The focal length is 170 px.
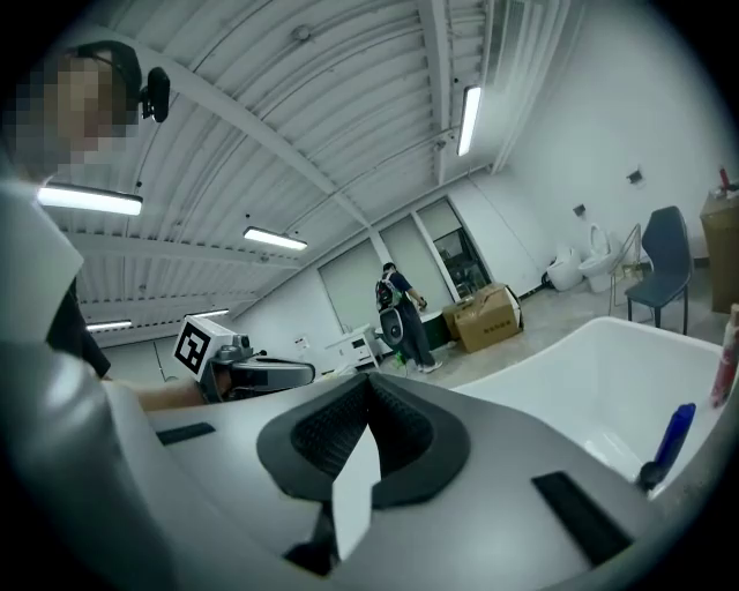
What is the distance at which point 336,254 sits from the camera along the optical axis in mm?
3951

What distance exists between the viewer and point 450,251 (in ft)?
11.055

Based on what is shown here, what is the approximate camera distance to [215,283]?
2.881 m

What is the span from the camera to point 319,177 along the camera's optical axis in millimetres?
1787

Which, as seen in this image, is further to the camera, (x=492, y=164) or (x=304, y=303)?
(x=304, y=303)

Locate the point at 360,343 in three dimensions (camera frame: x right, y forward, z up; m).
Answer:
(-0.237, 3.324, -0.979)

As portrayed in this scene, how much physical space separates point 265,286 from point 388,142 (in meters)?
4.470

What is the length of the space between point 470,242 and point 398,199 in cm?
170.3

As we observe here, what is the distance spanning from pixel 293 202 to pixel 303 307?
2.669 metres

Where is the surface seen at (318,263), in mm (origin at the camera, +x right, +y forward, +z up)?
(-1329, 4087, 717)

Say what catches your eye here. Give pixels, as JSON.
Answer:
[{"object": "blue wand", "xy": [676, 439]}]

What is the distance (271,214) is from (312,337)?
2954 millimetres

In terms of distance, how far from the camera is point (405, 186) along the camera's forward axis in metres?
2.959

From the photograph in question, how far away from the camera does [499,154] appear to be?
2142mm

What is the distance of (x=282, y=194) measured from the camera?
6.325ft

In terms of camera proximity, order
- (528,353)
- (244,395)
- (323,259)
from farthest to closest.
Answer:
(323,259), (528,353), (244,395)

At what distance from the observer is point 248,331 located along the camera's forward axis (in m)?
4.891
